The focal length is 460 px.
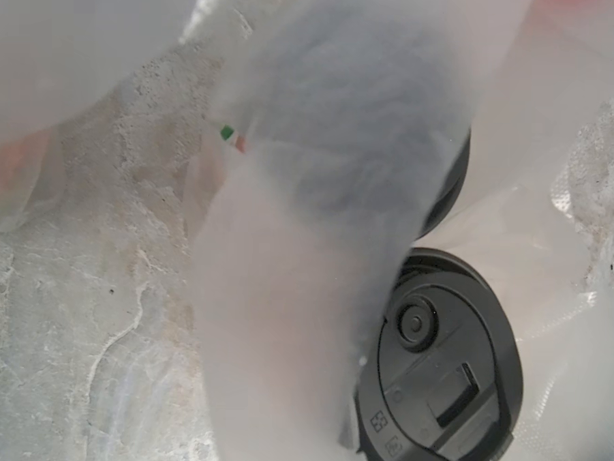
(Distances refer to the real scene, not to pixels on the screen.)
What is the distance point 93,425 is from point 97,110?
176mm

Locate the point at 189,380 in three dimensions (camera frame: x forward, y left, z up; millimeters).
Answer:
(299, 74, -93)

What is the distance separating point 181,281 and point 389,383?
0.19 m

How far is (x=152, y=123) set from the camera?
314mm

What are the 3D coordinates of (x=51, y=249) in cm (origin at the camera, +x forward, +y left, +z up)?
(28.8, 14.4, -1.3)

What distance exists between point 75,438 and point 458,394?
0.761 ft

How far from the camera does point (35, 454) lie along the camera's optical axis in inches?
10.59

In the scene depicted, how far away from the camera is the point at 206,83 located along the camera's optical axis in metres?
0.33

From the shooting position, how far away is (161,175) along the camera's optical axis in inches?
12.26

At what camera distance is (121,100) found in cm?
31.1

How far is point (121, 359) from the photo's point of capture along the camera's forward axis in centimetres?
29.0

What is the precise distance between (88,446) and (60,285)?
0.296 ft

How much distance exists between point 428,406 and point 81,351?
8.61 inches

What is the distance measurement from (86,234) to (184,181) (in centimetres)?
6.4

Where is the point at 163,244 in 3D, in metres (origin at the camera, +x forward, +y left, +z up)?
(0.306, 0.088, -0.011)

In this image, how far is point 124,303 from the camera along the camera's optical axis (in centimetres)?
29.4

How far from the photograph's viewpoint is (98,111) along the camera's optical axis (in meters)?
0.31

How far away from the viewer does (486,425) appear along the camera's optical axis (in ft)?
0.52
